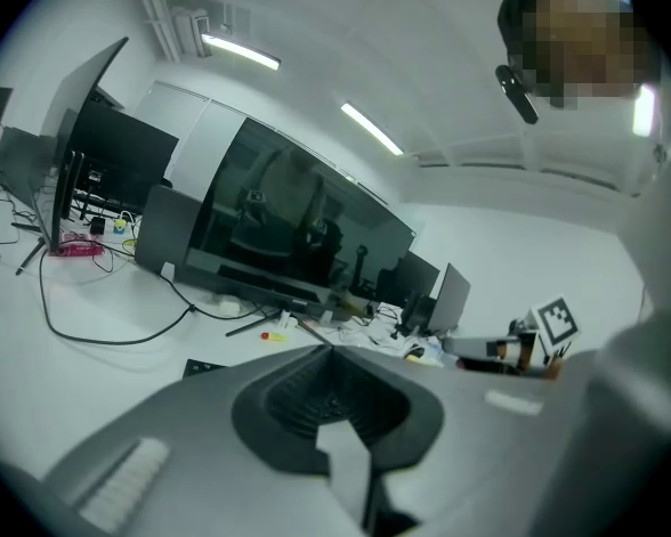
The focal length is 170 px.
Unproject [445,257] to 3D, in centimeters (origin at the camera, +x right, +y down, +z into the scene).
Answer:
(181.7, -17.4, 257.8)

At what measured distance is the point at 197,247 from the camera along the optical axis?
315 mm

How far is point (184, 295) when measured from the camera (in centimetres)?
38.3

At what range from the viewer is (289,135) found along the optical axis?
2390 millimetres

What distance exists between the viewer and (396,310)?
1164mm

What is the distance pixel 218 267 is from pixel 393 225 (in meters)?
0.51

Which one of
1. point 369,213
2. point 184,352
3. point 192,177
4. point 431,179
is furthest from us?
point 431,179

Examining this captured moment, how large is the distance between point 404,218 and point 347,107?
2342 mm

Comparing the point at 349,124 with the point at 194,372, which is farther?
the point at 349,124

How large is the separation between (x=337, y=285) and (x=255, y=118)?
3.22 m

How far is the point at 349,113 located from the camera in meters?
1.97

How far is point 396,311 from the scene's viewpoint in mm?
1158

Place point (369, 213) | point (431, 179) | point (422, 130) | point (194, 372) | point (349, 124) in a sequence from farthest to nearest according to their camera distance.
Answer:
point (431, 179) > point (349, 124) > point (422, 130) > point (369, 213) > point (194, 372)

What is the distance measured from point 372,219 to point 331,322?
17.29 inches

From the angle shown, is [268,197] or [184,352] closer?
[184,352]

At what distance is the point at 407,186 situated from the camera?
3.60m

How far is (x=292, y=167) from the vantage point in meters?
0.35

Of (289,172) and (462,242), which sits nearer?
(289,172)

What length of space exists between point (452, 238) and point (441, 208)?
70.5 cm

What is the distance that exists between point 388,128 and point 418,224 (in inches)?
77.06

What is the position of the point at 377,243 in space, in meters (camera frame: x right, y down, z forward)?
(0.132, -0.079, 0.532)

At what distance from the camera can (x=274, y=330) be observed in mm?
470

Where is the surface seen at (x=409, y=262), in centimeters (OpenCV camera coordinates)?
(48.4, -3.5, 108.7)
